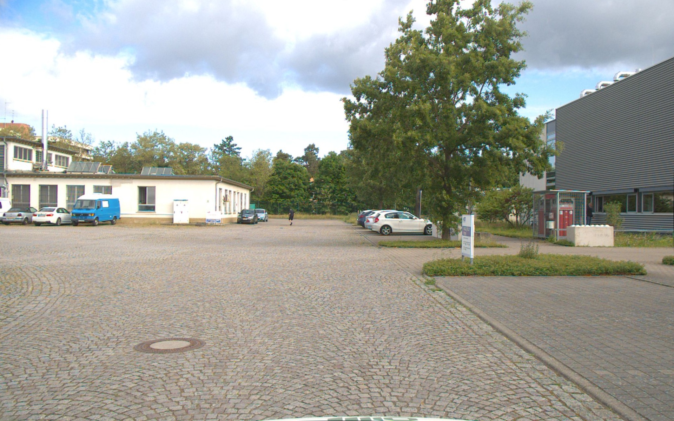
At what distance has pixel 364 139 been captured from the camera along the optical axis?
22995 millimetres

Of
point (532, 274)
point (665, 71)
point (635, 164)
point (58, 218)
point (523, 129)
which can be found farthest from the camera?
point (58, 218)

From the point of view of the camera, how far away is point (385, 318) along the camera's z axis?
809 cm

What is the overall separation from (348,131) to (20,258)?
13816 millimetres

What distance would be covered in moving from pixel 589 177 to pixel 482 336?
1318 inches

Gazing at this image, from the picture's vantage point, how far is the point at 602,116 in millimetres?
35164

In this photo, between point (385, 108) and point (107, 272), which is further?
point (385, 108)

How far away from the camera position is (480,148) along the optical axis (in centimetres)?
2241

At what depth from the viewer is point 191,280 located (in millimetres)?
12254

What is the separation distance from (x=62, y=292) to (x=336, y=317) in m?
6.04

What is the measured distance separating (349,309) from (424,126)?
1738cm

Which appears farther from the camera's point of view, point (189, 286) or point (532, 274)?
point (532, 274)

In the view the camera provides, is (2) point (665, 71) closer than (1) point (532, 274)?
No

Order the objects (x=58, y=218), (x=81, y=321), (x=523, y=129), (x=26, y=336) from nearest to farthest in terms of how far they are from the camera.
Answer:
(x=26, y=336) < (x=81, y=321) < (x=523, y=129) < (x=58, y=218)

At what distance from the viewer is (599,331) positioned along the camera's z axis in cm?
705

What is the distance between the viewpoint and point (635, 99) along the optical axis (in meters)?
31.5

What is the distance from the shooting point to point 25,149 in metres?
53.6

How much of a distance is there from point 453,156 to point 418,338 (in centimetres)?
1697

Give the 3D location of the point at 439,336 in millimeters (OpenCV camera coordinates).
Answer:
(1166, 1487, 6796)

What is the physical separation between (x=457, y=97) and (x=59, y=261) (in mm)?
17125

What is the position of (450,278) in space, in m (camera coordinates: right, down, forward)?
(2.35, 1.48, 12.33)

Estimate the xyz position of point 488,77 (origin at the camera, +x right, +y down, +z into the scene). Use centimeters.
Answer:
(573, -486, 2231)

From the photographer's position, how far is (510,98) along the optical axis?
22.9 meters
